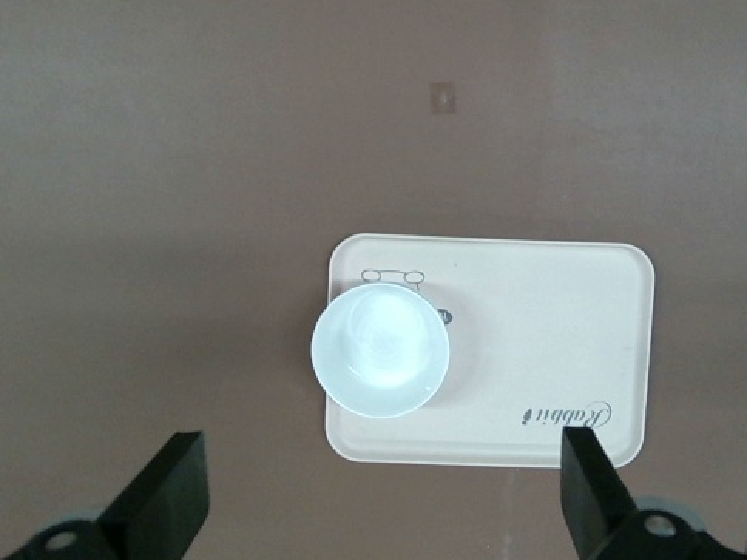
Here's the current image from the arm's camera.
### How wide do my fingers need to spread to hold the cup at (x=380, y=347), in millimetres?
Probably around 118 mm.

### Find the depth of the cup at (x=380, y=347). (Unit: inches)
I'd estimate 21.9 in.

